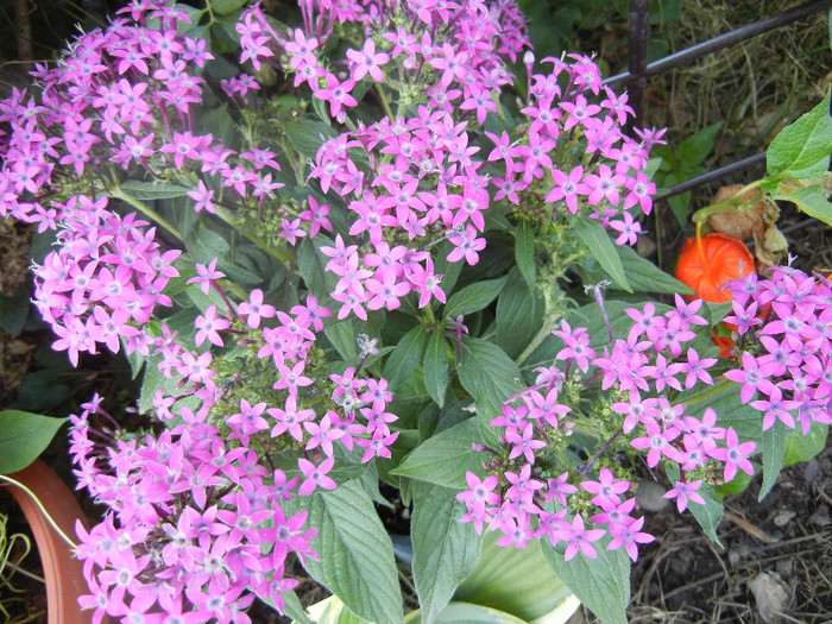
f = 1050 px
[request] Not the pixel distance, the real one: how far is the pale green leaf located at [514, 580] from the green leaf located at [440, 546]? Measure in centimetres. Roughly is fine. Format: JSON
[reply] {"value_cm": 10}
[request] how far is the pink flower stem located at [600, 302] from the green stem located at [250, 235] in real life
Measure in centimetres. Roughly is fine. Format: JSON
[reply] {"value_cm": 16}
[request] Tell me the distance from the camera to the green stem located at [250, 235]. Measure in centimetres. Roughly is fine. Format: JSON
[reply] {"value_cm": 48}
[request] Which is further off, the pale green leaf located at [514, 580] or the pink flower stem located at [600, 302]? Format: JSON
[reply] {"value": "pale green leaf"}
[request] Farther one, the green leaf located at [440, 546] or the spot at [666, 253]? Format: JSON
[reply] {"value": "spot at [666, 253]"}
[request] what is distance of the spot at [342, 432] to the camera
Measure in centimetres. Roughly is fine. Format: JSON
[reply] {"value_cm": 41}
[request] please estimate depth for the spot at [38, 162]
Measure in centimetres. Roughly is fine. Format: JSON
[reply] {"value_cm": 45}
